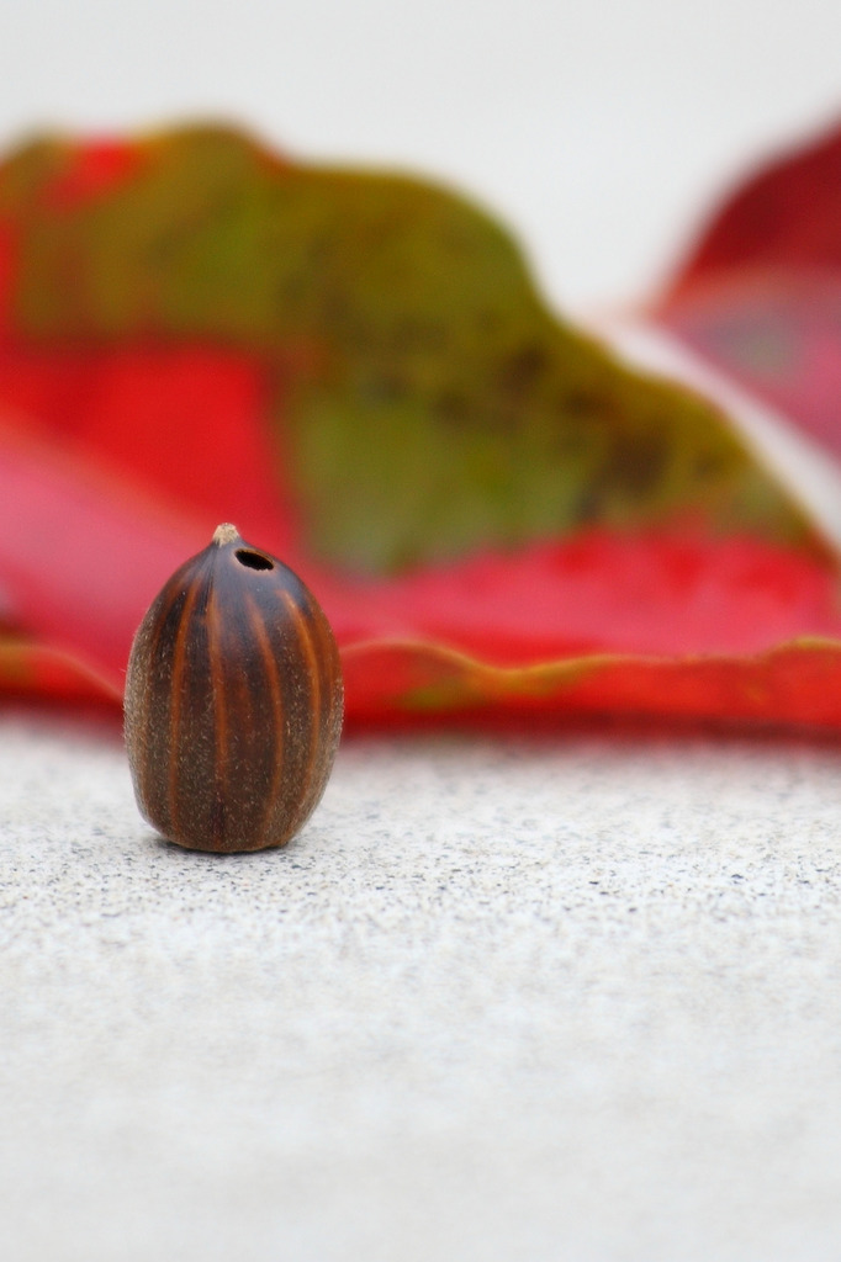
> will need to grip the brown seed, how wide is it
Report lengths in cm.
about 1.2 centimetres
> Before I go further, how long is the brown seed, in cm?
about 1.8 centimetres
